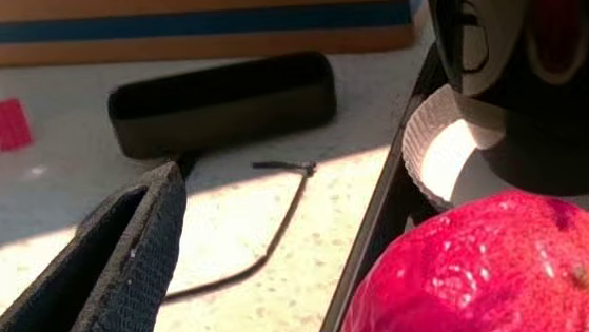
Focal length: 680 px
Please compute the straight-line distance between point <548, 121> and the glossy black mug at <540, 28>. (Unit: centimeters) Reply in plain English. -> Taking depth into account, point <548, 121> and the glossy black mug at <540, 28> are 3.7 centimeters apart.
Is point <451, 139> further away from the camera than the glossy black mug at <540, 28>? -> yes
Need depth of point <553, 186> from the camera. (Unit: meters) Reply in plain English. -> From the viewpoint of this photo, point <553, 186> is 0.259 meters away.
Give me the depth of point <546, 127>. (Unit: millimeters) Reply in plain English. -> Measured from the camera, point <546, 127> is 242 millimeters away.
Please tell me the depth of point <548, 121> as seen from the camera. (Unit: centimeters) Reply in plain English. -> Point <548, 121> has a depth from the camera of 24.1 centimeters.
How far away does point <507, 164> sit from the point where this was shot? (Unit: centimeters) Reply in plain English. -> The camera sees point <507, 164> at a depth of 26.8 centimeters.
